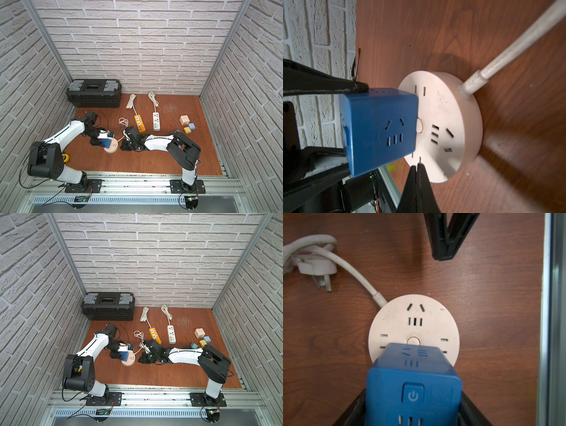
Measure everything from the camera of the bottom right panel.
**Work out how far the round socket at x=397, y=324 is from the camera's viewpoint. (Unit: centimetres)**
13.7 cm.

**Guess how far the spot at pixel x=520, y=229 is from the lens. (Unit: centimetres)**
17.2 cm.

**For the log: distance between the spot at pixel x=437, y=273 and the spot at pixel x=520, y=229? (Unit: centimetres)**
12.1 cm.

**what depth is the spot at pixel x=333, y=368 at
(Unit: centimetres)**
14.9 cm.

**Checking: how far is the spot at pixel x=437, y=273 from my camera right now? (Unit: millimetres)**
162 mm.

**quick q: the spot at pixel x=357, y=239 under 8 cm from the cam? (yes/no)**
No.

